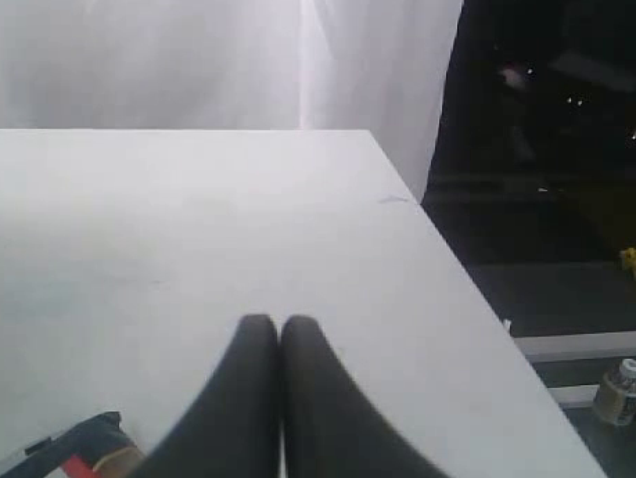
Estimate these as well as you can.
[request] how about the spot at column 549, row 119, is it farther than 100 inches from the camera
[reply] No.
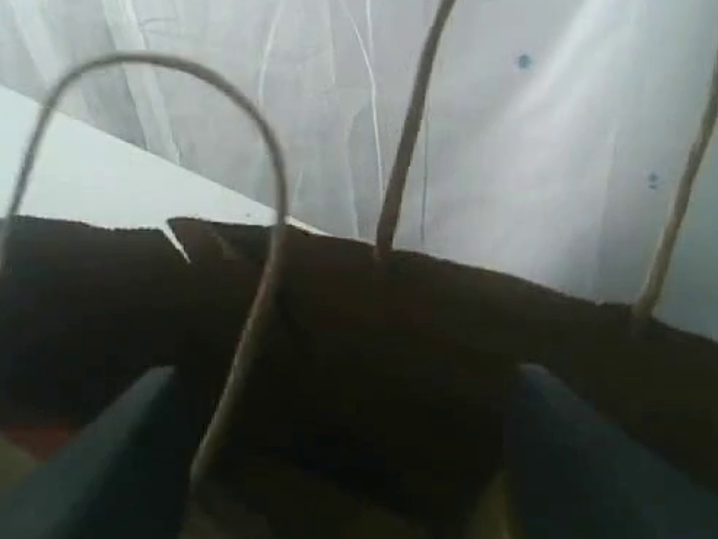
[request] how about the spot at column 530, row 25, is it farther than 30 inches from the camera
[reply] No.
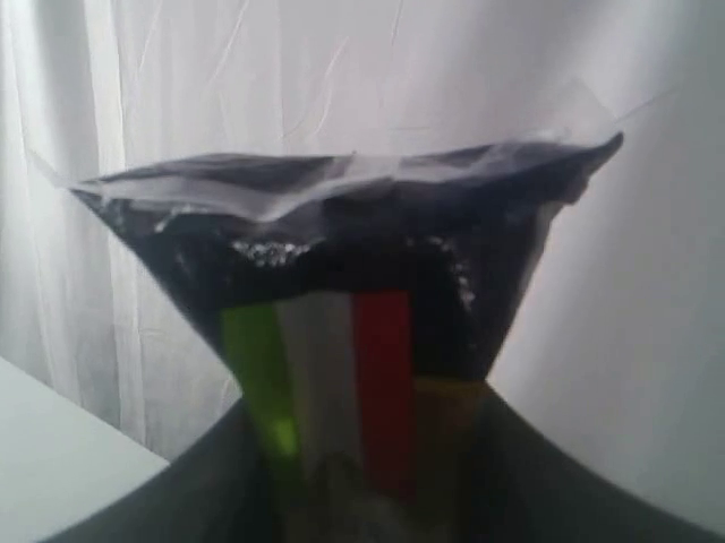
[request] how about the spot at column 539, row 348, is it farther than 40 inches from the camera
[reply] No.
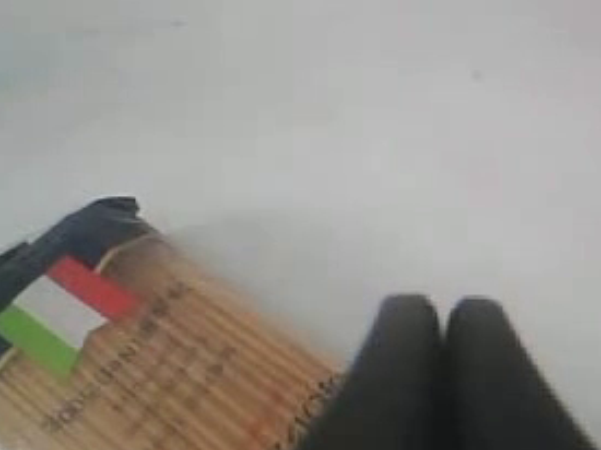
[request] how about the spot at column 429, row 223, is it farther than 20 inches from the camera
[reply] No.
